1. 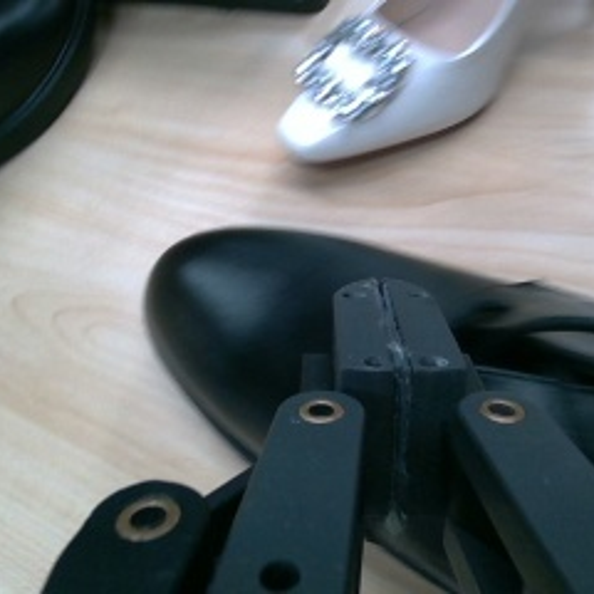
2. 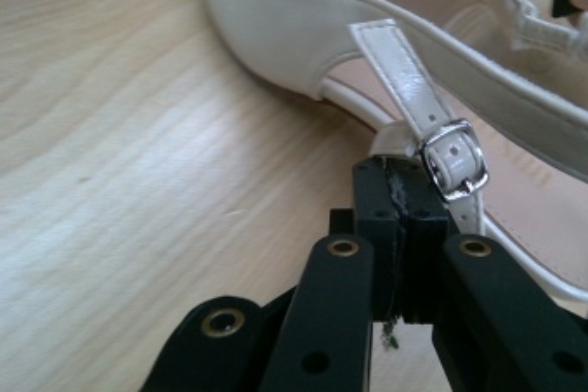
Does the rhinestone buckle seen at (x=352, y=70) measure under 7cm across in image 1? yep
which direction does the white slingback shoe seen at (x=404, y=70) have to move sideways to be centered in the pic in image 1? left
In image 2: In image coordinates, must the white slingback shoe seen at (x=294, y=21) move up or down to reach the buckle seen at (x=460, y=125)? down
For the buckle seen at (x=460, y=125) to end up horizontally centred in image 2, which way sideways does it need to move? left
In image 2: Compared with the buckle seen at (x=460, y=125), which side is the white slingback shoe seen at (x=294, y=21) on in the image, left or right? left
